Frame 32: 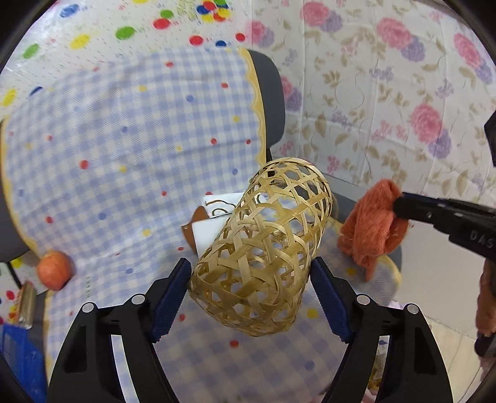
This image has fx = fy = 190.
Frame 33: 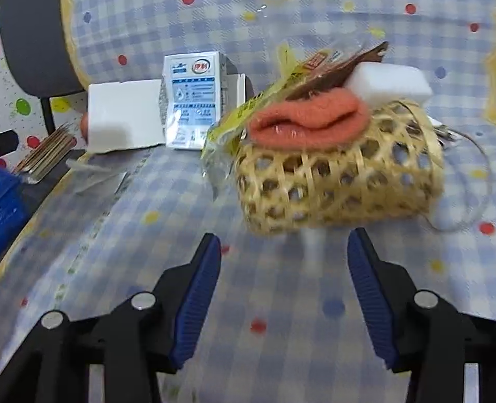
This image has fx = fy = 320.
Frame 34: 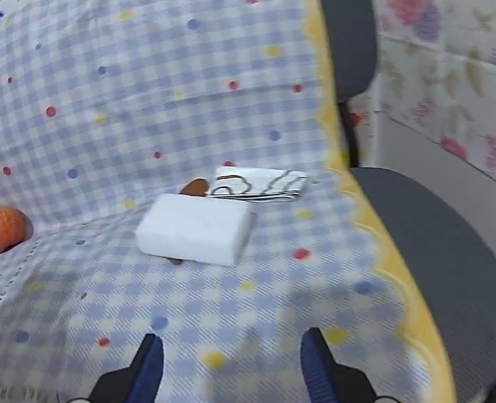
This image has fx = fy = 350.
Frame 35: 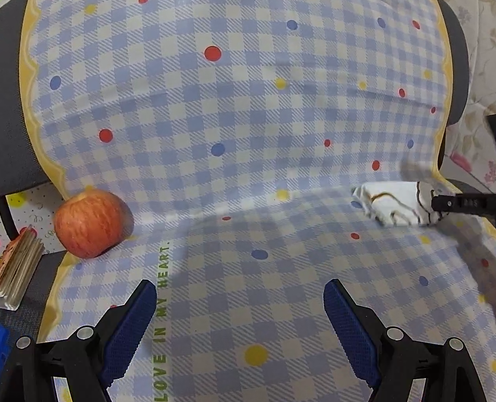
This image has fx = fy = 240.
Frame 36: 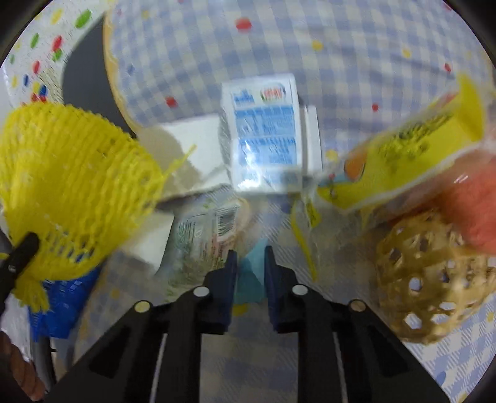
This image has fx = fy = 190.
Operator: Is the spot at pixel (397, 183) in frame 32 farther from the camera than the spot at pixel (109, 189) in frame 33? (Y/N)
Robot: Y
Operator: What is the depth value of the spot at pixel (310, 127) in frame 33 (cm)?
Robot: around 17.9cm
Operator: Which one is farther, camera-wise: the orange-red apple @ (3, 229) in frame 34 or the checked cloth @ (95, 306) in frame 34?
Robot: the orange-red apple
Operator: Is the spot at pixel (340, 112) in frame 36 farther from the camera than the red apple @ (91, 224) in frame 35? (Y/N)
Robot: N
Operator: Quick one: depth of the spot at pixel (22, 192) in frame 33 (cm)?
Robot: around 38.4cm
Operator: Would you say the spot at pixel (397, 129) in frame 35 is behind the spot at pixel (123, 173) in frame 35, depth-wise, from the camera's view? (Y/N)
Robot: Y
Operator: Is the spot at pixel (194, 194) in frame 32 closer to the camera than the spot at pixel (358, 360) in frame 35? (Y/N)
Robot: N
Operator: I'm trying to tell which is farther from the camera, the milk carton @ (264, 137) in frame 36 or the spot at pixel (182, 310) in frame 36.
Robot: the milk carton @ (264, 137) in frame 36
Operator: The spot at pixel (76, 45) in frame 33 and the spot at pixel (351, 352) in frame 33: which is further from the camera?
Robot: the spot at pixel (76, 45) in frame 33
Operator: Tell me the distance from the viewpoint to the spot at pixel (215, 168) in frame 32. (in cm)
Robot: around 38.9cm
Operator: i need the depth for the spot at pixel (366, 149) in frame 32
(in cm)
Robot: around 48.0cm
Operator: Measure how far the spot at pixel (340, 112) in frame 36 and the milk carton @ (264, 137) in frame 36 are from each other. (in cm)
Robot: around 9.6cm
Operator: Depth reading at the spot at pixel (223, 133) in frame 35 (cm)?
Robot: around 23.5cm
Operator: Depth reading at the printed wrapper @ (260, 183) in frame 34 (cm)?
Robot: around 44.9cm
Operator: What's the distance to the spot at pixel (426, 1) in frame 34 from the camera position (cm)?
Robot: around 48.9cm
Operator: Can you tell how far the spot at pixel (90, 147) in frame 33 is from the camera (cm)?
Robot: around 36.5cm
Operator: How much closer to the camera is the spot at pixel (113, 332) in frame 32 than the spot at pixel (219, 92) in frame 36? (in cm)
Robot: 12.1cm
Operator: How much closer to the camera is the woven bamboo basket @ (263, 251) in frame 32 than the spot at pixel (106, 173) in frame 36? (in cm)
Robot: 2.5cm
